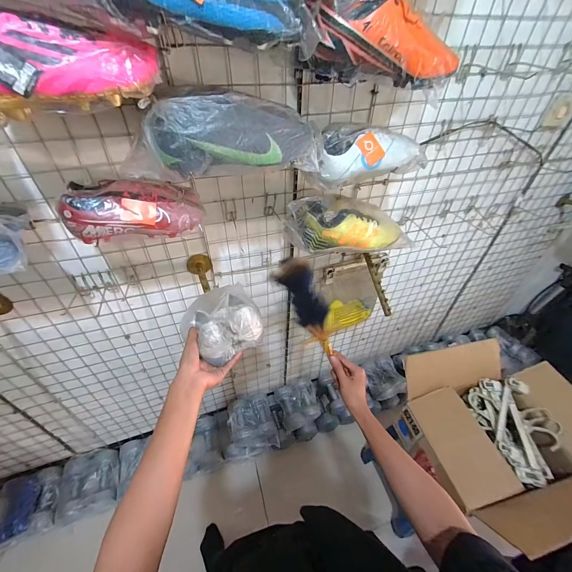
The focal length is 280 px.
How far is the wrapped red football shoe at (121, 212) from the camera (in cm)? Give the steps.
Edge pixels: (58, 214), (202, 206)
Physical size across the line of sight: about 27.9 cm
Apparent size = sqrt((202 - 58)^2 + (214 - 206)^2) = 144 px
Distance from the camera = focal length * physical size / apparent size = 280 * 27.9 / 144 = 54.2 cm
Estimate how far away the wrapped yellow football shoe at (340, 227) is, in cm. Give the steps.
Edge pixels: (284, 227), (398, 224)
Physical size across the line of sight: about 27.8 cm
Apparent size = sqrt((398 - 284)^2 + (227 - 224)^2) = 114 px
Distance from the camera = focal length * physical size / apparent size = 280 * 27.8 / 114 = 68.3 cm
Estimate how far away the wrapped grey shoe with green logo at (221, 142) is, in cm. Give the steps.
Edge pixels: (124, 162), (321, 148)
Physical size across the line of sight: about 33.5 cm
Apparent size = sqrt((321 - 124)^2 + (162 - 148)^2) = 197 px
Distance from the camera = focal length * physical size / apparent size = 280 * 33.5 / 197 = 47.6 cm
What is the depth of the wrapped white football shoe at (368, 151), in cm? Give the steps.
Edge pixels: (308, 175), (424, 149)
Physical size across the line of sight: about 25.3 cm
Apparent size = sqrt((424 - 308)^2 + (175 - 149)^2) = 119 px
Distance from the camera = focal length * physical size / apparent size = 280 * 25.3 / 119 = 59.5 cm
